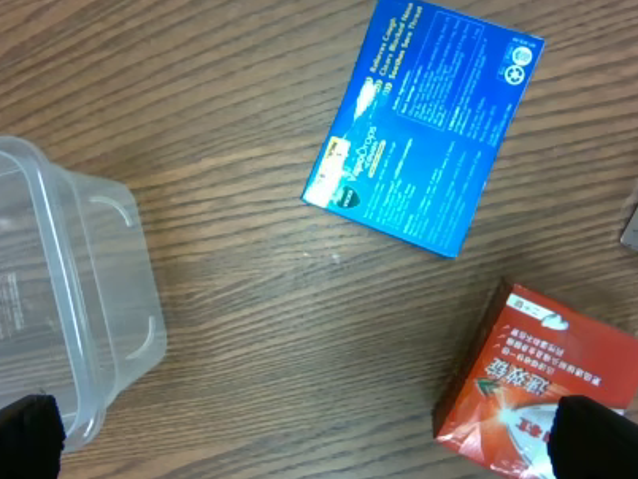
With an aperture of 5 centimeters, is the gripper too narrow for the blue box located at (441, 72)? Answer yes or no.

yes

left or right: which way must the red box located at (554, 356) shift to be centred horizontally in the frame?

left

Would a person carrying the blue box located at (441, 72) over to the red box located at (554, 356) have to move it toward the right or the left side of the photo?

right

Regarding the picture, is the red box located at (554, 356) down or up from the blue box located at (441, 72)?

down

